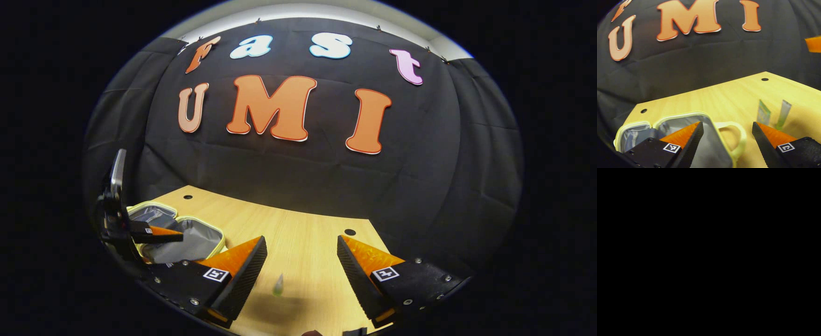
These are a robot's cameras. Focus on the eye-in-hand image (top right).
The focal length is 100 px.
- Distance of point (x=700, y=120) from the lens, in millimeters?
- 352 millimeters
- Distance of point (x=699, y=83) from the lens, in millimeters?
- 687 millimeters
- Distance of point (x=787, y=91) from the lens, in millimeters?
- 426 millimeters
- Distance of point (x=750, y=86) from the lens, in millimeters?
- 594 millimeters
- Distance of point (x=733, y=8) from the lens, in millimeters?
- 444 millimeters
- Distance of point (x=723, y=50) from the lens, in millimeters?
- 596 millimeters
